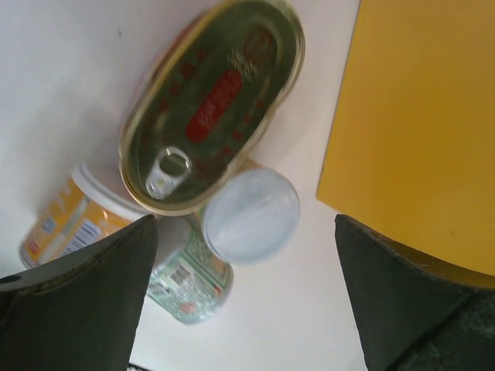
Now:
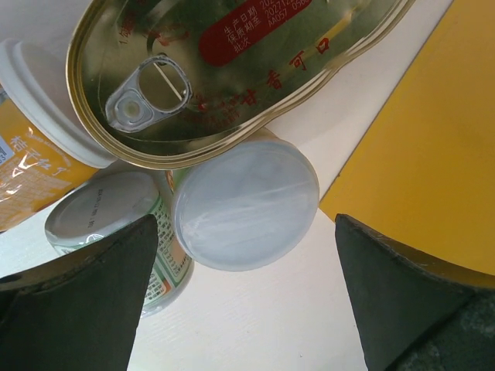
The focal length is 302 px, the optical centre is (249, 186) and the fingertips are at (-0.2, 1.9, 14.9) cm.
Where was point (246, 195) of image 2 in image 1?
[247, 209]
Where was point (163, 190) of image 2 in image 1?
[194, 225]
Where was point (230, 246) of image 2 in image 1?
[249, 246]
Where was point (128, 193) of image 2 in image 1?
[172, 234]
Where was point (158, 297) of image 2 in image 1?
[214, 299]
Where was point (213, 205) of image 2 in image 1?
[227, 222]
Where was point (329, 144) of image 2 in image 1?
[304, 149]
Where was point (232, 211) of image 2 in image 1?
[241, 222]
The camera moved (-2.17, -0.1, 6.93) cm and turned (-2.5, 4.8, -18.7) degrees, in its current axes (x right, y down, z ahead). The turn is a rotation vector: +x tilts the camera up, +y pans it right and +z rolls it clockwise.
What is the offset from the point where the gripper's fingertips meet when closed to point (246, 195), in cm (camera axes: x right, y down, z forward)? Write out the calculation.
In image 1: (247, 209)
Lens distortion: small
Without the rotation = (247, 209) rotated by (2.5, -4.8, 18.7) degrees = (217, 190)
Shift in x = 217 − 246 = -29 px
Pixels from centre = 217 − 249 = -32 px
Depth = (focal length × move right − pixels from centre × move ahead) / shift = (302 × (-2.17) − (-32) × 6.93) / (-29) = (-655.34 − (-221.76)) / (-29) = -433.58 / (-29) = 15.0 cm
Right of the camera = (x − centre x) × depth / focal length = (246 − 249) × 15.0 / 302 = -0.1 cm
Down from the camera = (y − centre y) × depth / focal length = (195 − 186) × 15.0 / 302 = 0.4 cm
Offset = (right, down, depth) − fingertips = (-0.1, 0.4, 15.0) − (-0.2, 1.9, 14.9) = (0.1, -1.5, 0.1) cm
Would closing now pinch that exact spot? maybe
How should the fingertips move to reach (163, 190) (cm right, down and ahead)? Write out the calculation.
In image 1: (194, 225)
Lens distortion: small
Without the rotation = (194, 225) rotated by (2.5, -4.8, 18.7) degrees = (160, 188)
Shift in x = 160 − 163 = -3 px, too small to triangulate
Depth ≈ 19.5 cm
Right of the camera = (x − centre x) × depth / focal length = (163 − 249) × 19.5 / 302 = -5.6 cm
Down from the camera = (y − centre y) × depth / focal length = (190 − 186) × 19.5 / 302 = 0.3 cm
Offset = (right, down, depth) − fingertips = (-5.6, 0.3, 19.5) − (-0.2, 1.9, 14.9) = (-5.4, -1.6, 4.6) cm
Would closing now pinch that exact spot? no
